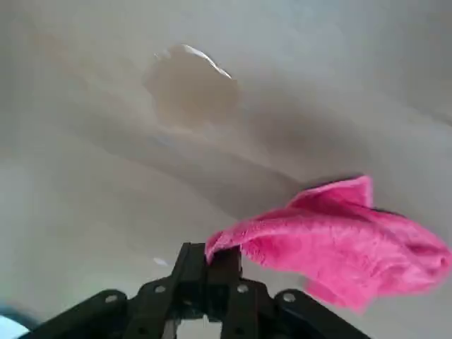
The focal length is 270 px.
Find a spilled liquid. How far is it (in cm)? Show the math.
Pixel: (192, 85)
Opposite edges: (153, 62), (223, 122)
Size in pixels = sqrt((223 - 153)**2 + (122 - 62)**2) = 92 px
Real size ~ 8.8 cm
Distance from the camera = focal length * real size / size in pixels = 270 * 8.8 / 92 = 25.8 cm
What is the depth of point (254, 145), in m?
0.276
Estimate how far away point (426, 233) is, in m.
0.276
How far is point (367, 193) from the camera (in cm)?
27.3
